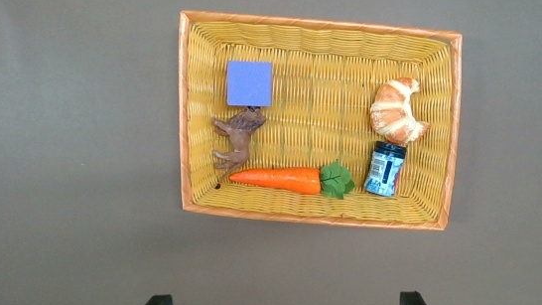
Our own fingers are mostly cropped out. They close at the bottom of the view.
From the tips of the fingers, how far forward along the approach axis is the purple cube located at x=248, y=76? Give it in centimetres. 38.0
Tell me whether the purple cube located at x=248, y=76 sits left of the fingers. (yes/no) yes
